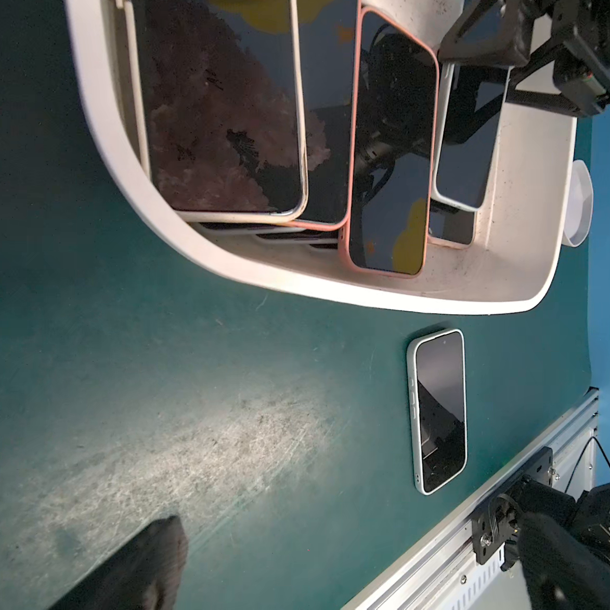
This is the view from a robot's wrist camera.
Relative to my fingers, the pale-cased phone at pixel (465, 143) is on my right.
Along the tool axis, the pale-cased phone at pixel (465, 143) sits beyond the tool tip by 26 centimeters.
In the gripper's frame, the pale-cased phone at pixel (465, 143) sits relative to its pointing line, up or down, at 8 centimeters up.
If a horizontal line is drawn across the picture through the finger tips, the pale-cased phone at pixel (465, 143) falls above it.
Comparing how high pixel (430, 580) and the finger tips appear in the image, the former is lower.
